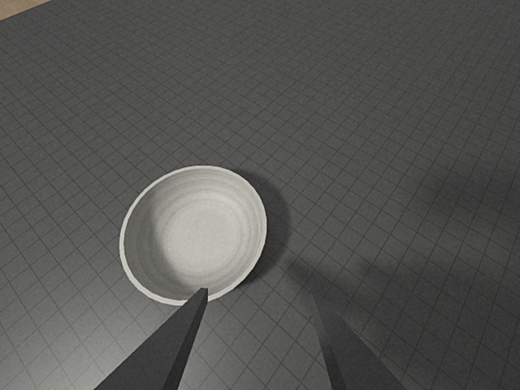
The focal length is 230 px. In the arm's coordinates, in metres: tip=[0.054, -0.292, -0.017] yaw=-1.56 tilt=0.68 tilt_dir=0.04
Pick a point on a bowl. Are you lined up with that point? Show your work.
Bowl: pixel (193, 234)
Spot straight below the gripper: (260, 302)
Error right in the picture ≈ -0.060 m
Error up in the picture ≈ 0.051 m
Picture right, in the arm's axes = (cos(yaw), sin(yaw)) = (cos(-1.56), sin(-1.56)) = (0.011, -1.000)
Picture up, in the arm's axes = (-sin(yaw), cos(yaw)) = (1.000, 0.011)
Move = error right × picture right + error up × picture up = -0.060 × (0.011, -1.000) + 0.051 × (1.000, 0.011) = (0.050, 0.061) m
New position = tip + move = (0.054, -0.292) + (0.050, 0.061) = (0.104, -0.231) m
Distance to move = √(0.050² + 0.061²) = 0.079 m
Lined up (within 0.02 m)? 0.079 ≥ 0.02, so no
